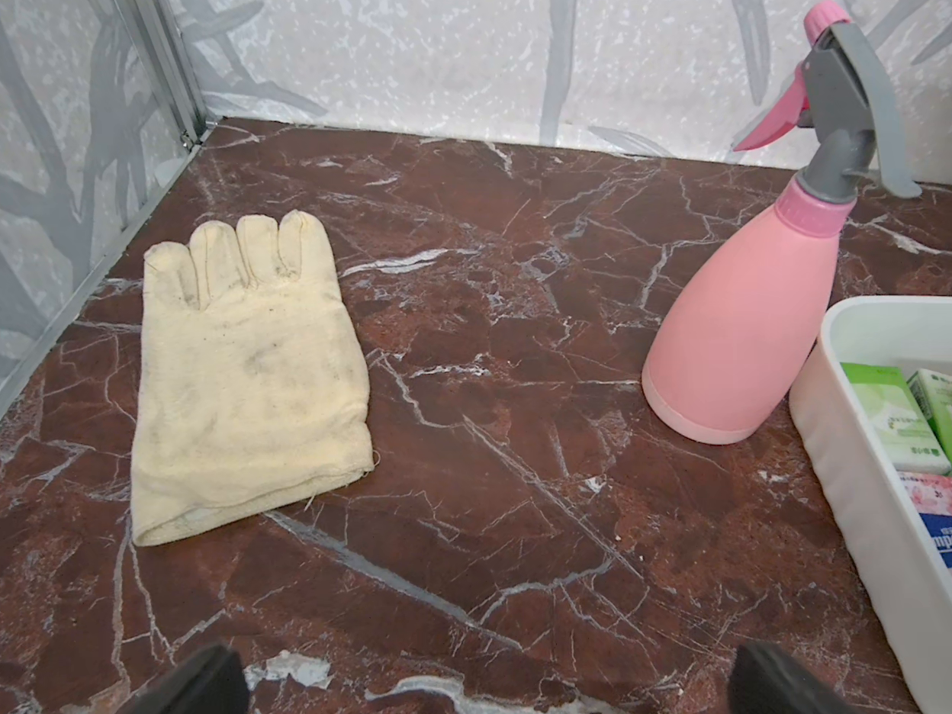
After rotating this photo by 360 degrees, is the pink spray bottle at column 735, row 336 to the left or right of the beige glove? right
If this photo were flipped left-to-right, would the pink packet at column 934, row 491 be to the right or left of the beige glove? left
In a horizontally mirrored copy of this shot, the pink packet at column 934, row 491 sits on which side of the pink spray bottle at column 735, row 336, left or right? left
